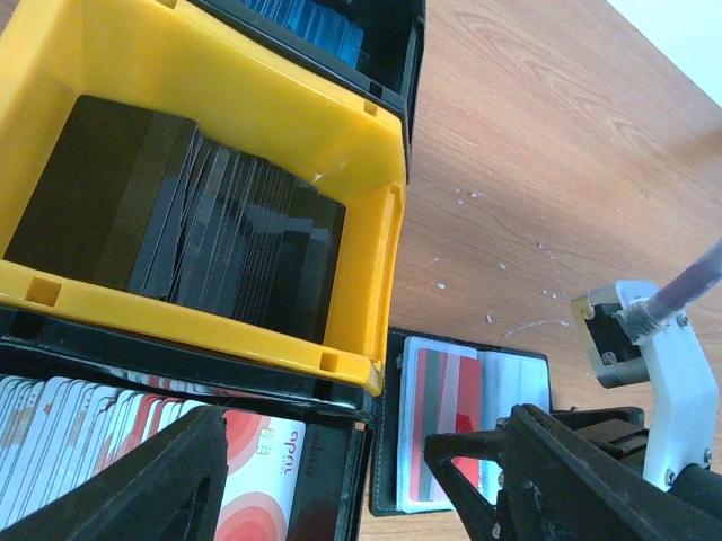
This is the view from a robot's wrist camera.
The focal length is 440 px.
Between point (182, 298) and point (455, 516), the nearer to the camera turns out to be point (182, 298).
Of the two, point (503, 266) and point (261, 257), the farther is point (503, 266).
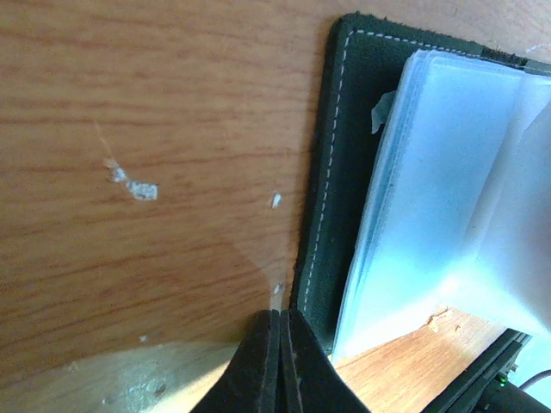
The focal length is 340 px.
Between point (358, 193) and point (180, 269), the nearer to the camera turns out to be point (180, 269).
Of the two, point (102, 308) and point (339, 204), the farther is point (339, 204).
